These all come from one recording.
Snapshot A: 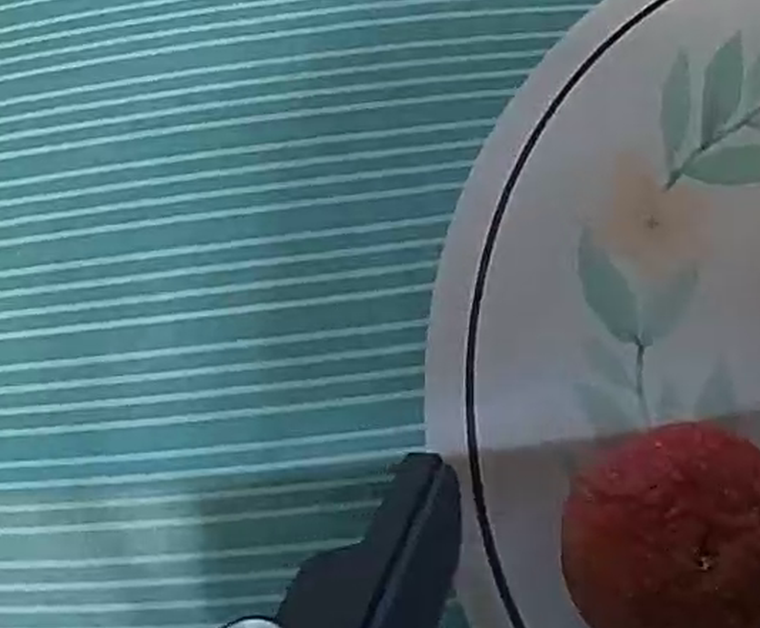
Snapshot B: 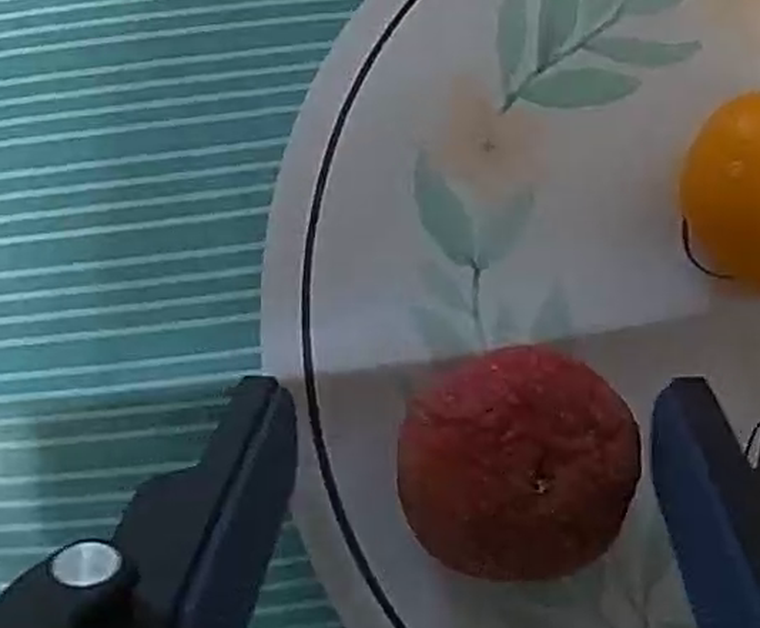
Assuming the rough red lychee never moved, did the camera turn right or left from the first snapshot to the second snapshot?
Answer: Right
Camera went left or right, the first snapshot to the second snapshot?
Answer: Right
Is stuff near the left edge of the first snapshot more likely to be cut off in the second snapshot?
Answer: Yes
